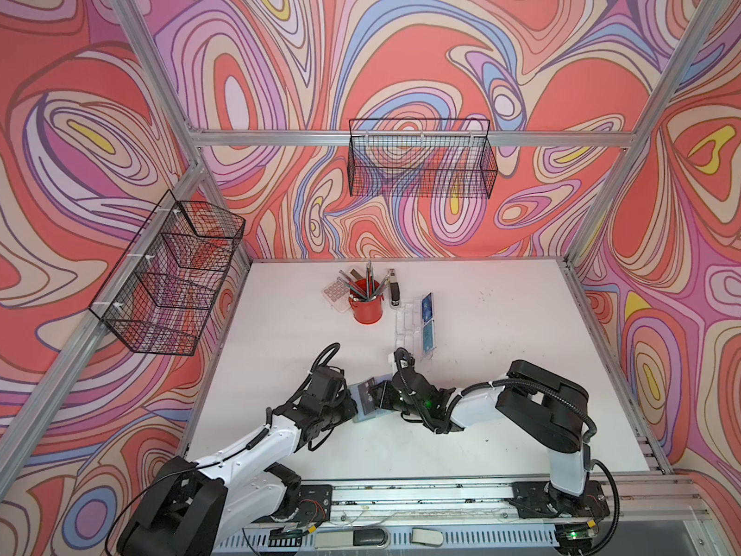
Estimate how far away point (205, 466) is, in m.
0.452
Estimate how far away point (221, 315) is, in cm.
110.5
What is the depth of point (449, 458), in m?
0.810
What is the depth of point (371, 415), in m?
0.869
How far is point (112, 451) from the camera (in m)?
0.666
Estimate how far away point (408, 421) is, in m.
0.781
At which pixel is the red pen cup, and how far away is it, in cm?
(366, 297), 104.2 cm
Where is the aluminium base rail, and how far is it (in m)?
(340, 515), 0.728 m
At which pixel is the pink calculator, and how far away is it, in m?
(337, 292), 1.124 m
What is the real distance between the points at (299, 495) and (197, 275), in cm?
64.4
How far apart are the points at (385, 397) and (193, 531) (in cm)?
45.3
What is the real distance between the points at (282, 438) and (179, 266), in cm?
53.5
